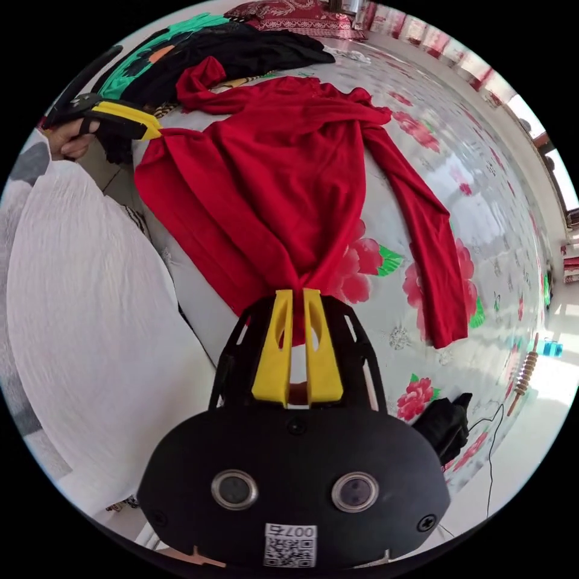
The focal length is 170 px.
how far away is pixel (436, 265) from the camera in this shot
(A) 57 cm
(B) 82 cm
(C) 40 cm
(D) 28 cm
D
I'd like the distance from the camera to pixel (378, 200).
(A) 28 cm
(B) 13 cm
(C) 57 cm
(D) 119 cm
A
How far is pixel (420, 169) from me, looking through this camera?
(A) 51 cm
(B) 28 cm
B
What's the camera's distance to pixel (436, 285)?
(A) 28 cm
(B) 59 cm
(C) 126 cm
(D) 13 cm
A
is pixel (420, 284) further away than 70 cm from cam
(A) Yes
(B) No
B
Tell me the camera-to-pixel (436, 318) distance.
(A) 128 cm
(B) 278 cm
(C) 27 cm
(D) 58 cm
C
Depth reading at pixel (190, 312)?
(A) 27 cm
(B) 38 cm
A
